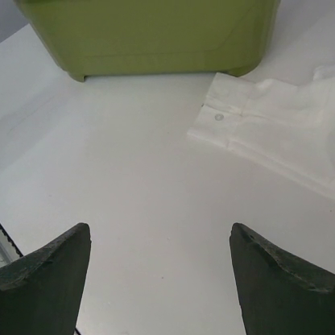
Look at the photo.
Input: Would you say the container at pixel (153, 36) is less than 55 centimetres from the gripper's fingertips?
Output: yes
